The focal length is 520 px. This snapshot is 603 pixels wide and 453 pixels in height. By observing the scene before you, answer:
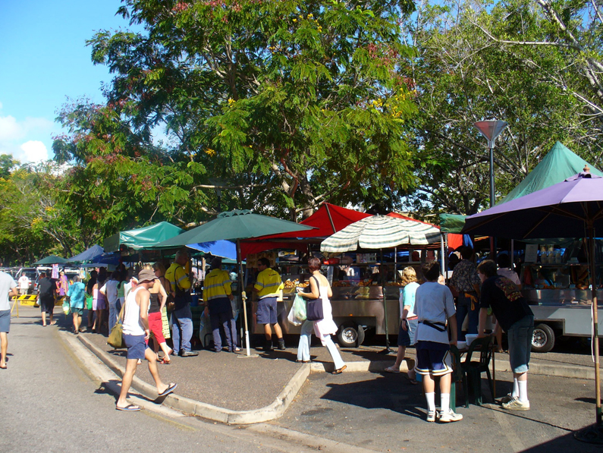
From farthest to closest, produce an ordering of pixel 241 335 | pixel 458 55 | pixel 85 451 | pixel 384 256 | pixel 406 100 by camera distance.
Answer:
pixel 458 55
pixel 406 100
pixel 384 256
pixel 241 335
pixel 85 451

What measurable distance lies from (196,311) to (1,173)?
51.6 m

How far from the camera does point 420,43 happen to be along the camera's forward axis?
2037cm

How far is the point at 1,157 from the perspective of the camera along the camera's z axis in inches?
2235

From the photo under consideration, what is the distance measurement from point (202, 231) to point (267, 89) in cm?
598

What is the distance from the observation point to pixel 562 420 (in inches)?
227

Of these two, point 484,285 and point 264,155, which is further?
point 264,155

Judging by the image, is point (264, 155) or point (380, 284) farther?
point (264, 155)

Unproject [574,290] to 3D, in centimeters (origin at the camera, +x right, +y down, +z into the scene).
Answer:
(480, 113, 920)

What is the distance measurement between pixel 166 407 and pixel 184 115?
11806 millimetres

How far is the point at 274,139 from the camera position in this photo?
14498 mm

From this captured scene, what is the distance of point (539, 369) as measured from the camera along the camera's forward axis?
8.22 metres

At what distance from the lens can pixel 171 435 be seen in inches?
220

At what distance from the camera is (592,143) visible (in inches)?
644

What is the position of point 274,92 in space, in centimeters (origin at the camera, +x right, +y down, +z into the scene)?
(-71, -355, 1396)

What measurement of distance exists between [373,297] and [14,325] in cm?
1452

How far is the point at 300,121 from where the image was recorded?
14.3m

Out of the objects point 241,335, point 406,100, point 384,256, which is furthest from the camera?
point 406,100

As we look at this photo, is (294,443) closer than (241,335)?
Yes

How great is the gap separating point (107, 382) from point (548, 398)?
641cm

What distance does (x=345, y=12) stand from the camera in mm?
14655

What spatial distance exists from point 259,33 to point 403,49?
4352mm

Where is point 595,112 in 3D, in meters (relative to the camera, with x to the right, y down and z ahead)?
(9.69, -3.75, 17.21)
